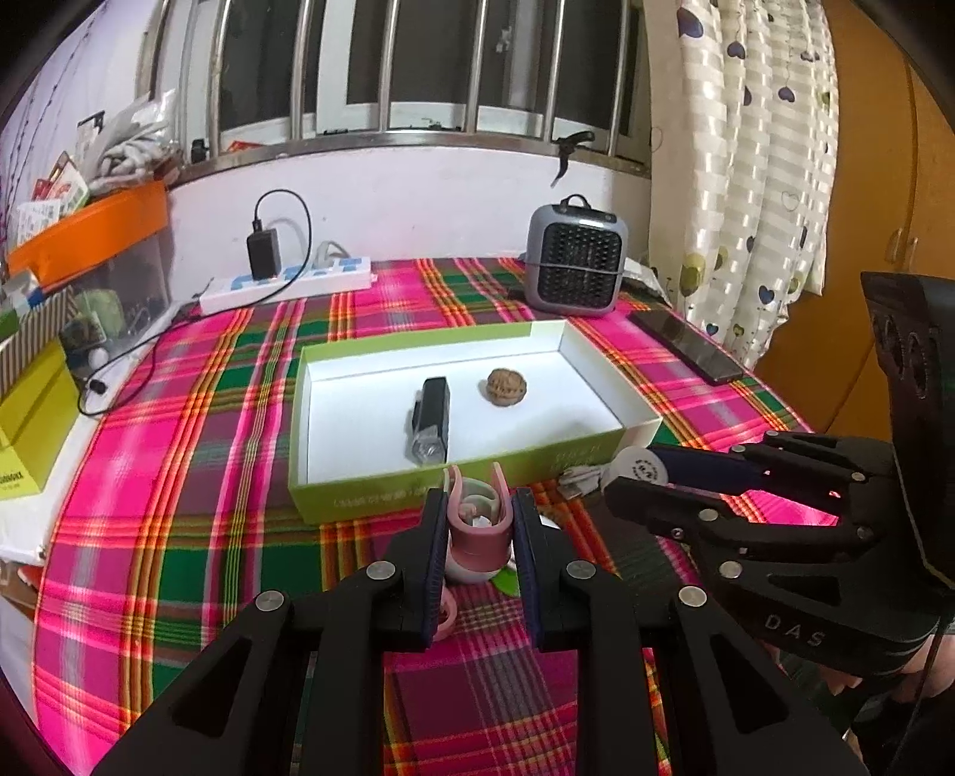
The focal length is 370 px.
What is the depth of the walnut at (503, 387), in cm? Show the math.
True span: about 3.0 cm
Endpoints: (486, 387), (526, 387)
Span in the image = 526 - 486 = 40 px
Distance from the camera = focal length * true span / span in the image = 370 * 3.0 / 40 = 27.8 cm
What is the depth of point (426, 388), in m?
0.26
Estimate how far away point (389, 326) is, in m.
0.38
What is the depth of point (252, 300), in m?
0.42
